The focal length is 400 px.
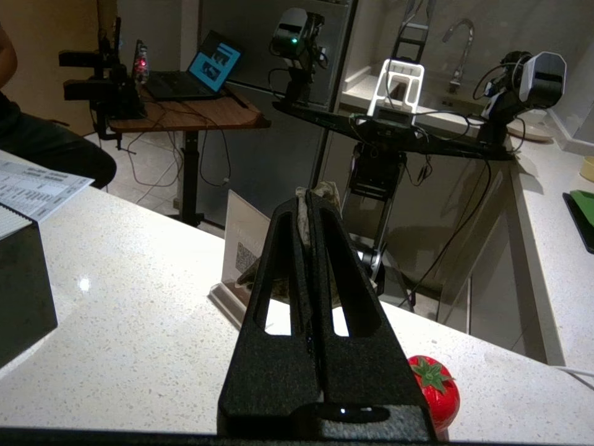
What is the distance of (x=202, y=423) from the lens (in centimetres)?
40.6

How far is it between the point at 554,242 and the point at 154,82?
1.323m

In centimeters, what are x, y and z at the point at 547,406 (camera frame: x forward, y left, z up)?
(49.8, -30.1, -22.1)

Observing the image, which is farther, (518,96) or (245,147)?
(245,147)

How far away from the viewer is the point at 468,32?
174.3 centimetres

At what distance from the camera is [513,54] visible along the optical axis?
47.69 inches

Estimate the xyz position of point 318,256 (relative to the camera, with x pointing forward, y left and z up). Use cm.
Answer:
(10.2, -0.5, -0.9)

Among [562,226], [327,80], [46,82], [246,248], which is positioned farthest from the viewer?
[46,82]

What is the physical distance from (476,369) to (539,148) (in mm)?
1100

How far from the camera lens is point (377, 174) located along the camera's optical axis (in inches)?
50.29

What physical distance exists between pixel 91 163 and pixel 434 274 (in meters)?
1.423

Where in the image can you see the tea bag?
(325,189)

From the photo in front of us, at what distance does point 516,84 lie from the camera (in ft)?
3.577

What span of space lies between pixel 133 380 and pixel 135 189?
196.3 centimetres

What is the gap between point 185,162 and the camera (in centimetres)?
148.3

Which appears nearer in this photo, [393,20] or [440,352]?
[440,352]

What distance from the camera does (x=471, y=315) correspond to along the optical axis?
3.897 feet

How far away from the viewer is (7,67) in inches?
47.74
